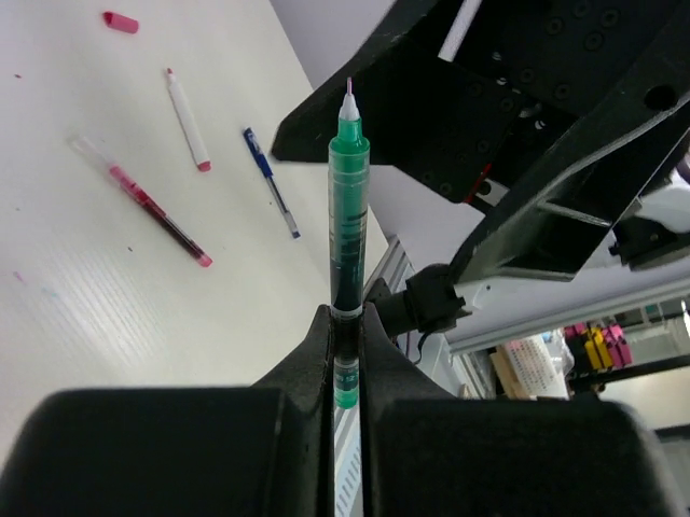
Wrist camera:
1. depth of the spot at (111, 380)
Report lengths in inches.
10.8in
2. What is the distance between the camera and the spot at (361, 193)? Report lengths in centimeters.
9.9cm
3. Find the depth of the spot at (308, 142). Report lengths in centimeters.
14.4cm
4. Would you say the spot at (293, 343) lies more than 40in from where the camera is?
nope
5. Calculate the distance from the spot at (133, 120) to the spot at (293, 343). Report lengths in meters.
0.267m
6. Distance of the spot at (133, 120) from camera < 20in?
yep
